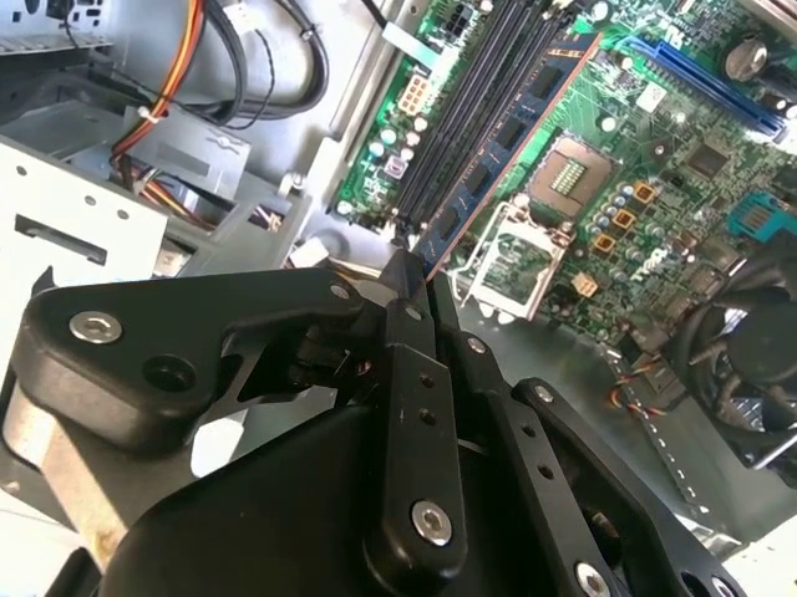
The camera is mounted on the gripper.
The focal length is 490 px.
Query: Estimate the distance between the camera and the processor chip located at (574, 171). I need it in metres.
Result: 0.294 m
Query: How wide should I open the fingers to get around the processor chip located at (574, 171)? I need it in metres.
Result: 0.040 m
